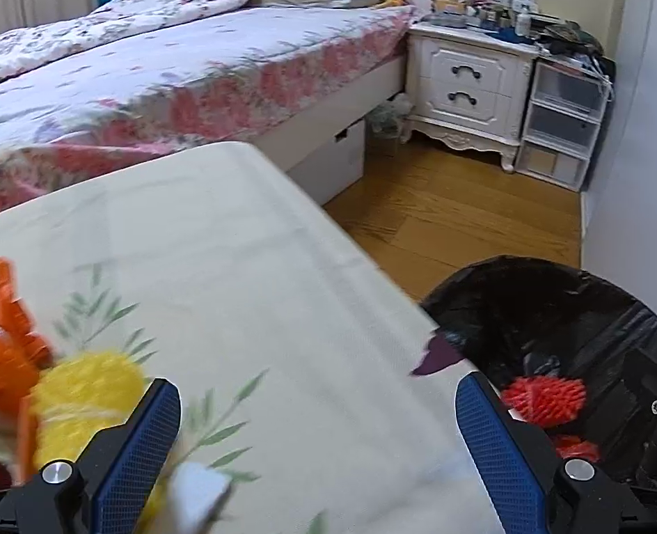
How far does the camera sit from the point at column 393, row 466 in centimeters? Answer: 16.4 cm
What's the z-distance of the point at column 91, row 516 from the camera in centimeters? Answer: 6.2 cm
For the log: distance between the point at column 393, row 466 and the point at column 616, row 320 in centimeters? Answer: 29.3 cm
